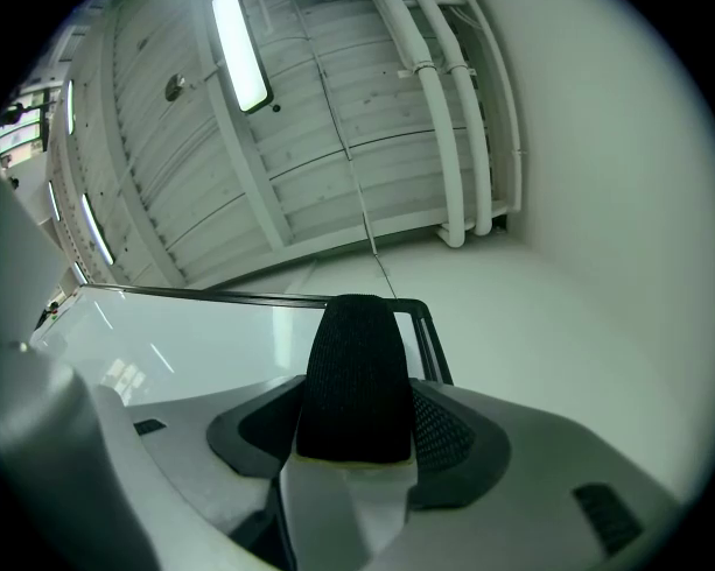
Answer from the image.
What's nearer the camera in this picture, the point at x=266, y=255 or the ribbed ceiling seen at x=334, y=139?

The ribbed ceiling seen at x=334, y=139 is closest.

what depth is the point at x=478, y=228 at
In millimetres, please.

Somewhere near 847 mm.

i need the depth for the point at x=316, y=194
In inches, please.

About 45.8 in.

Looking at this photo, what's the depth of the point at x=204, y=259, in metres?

Roughly 1.503 m.

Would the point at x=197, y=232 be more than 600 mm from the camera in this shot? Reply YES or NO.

YES

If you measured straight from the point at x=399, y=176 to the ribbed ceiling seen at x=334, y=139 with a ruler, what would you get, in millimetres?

I get 497 mm.

